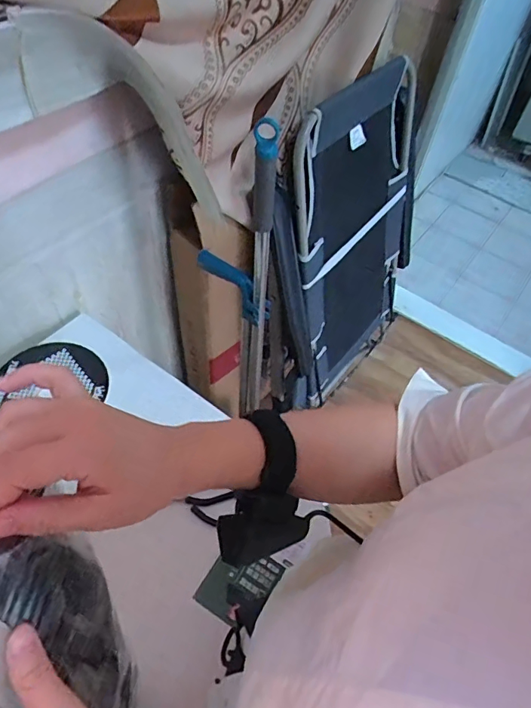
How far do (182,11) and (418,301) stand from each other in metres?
1.50

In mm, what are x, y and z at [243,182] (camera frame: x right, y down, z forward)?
(-40, -310, 861)

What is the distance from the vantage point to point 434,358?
1.81 m

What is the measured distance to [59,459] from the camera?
25.1 centimetres

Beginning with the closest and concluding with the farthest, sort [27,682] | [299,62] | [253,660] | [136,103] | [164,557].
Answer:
[27,682]
[253,660]
[164,557]
[136,103]
[299,62]

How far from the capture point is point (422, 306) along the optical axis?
75.92 inches

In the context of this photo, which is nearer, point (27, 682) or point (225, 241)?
point (27, 682)

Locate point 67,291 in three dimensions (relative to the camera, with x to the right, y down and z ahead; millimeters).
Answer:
(-344, -108, 829)

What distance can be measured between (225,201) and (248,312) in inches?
8.12

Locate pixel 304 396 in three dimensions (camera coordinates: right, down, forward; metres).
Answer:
(0.101, 0.111, 1.244)

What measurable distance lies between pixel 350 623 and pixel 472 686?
0.07m

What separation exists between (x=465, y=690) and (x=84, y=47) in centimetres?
68.6

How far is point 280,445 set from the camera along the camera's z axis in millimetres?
341

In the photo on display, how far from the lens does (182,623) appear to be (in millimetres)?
584

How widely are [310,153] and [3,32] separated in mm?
521

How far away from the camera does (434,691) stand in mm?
202

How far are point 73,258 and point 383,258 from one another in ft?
2.70

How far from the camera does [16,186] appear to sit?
64.3cm

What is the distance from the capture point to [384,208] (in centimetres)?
116.3

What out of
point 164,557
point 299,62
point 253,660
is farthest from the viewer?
point 299,62

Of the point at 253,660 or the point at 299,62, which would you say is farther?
the point at 299,62

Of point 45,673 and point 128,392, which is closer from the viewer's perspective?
point 45,673

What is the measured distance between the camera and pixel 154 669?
1.793 feet
